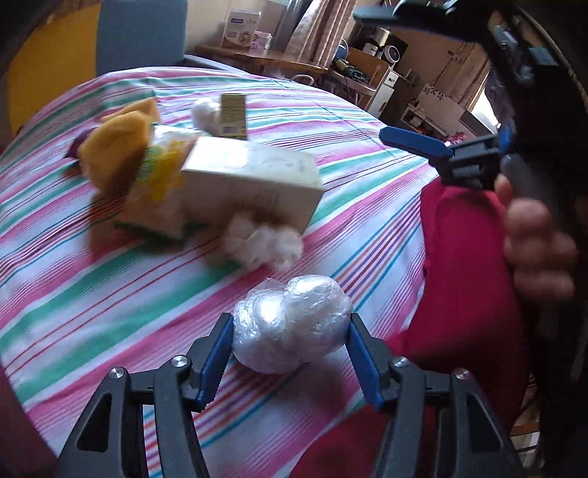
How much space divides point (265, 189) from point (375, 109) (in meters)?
2.364

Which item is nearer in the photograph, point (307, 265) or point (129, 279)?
point (129, 279)

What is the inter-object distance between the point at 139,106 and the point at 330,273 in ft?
0.803

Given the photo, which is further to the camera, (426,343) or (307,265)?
(307,265)

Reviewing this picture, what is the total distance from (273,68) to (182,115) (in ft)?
2.763

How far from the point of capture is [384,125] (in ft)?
1.728

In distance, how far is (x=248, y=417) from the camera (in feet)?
0.347

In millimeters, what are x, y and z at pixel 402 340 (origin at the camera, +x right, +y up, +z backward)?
(68, -50, -117)

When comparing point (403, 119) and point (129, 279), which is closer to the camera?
point (129, 279)

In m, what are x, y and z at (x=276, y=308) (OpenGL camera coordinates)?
(-0.006, -0.026, -0.113)

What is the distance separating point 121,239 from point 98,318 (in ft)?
0.213

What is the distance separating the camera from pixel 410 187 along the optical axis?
0.328 meters

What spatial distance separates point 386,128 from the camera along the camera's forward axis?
0.504 ft

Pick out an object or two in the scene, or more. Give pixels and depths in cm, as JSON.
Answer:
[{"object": "plastic-wrapped ball", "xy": [292, 322], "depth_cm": 10.5}]

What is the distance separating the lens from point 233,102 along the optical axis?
0.690ft

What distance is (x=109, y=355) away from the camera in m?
0.096

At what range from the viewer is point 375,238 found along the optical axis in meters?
0.222

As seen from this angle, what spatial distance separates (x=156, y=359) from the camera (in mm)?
108
